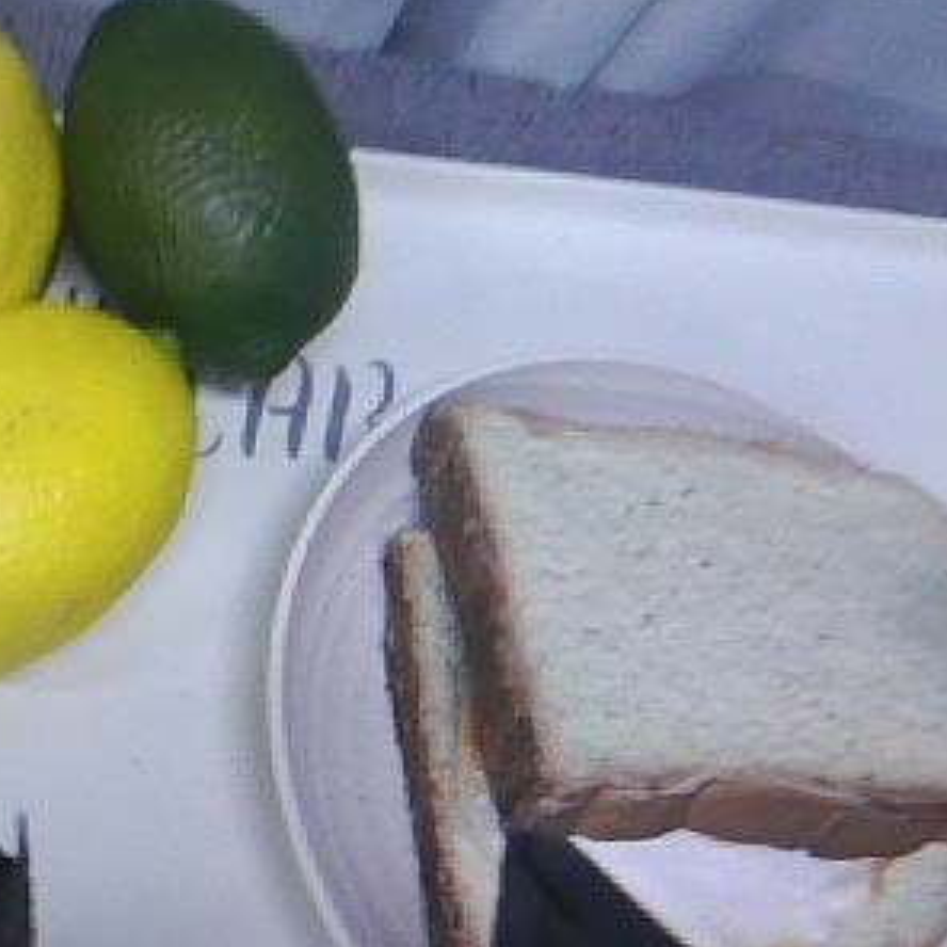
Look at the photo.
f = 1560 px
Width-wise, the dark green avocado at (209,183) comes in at 3.0 inches.
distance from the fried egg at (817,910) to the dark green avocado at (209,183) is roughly 8.1 inches
